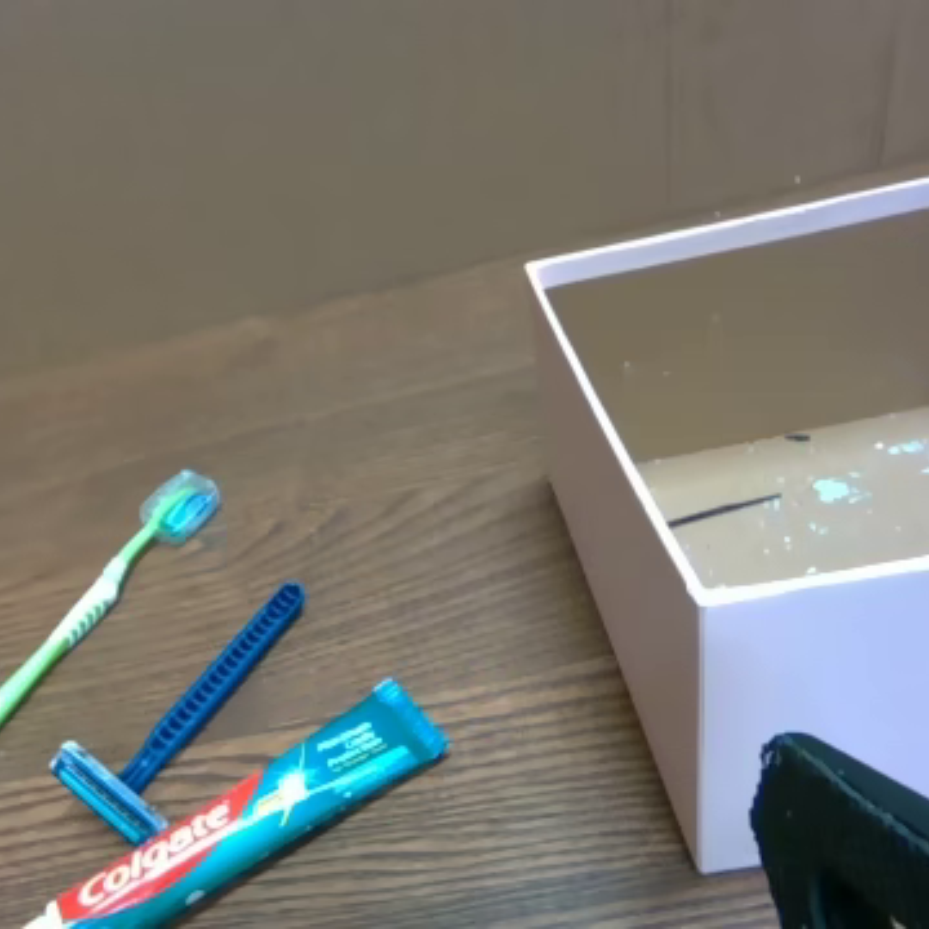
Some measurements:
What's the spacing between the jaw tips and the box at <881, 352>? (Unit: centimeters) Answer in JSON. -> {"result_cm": 33.8}
